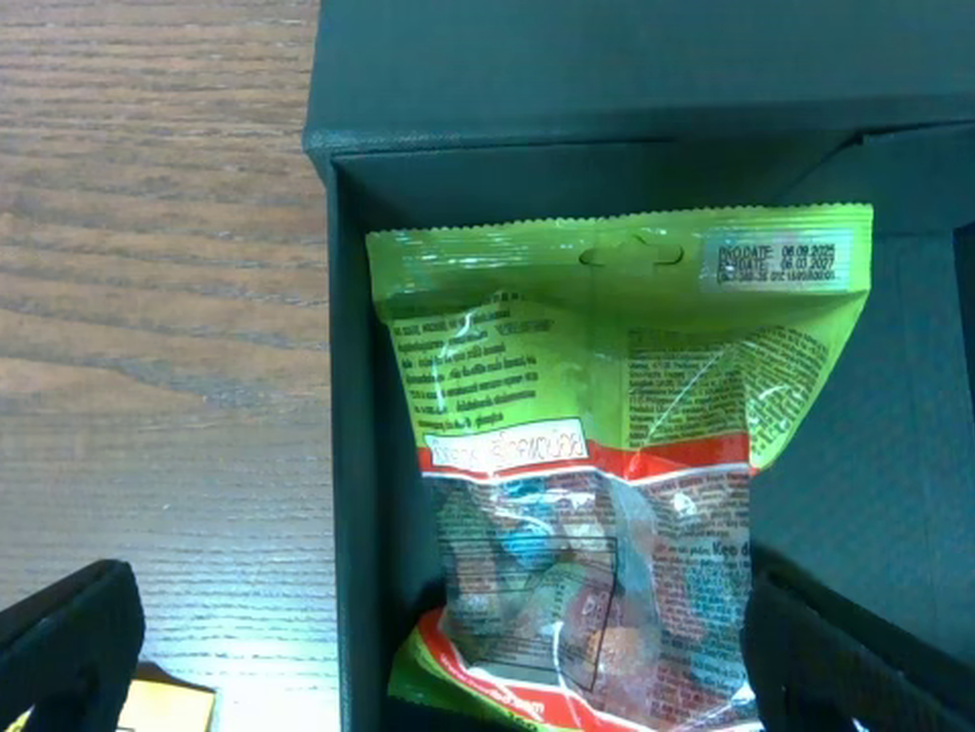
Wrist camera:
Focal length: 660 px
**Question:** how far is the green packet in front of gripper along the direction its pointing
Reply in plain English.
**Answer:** 3.6 inches from the fingertips.

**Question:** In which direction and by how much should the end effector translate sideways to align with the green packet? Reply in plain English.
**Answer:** Estimate: 1.9 inches to the right.

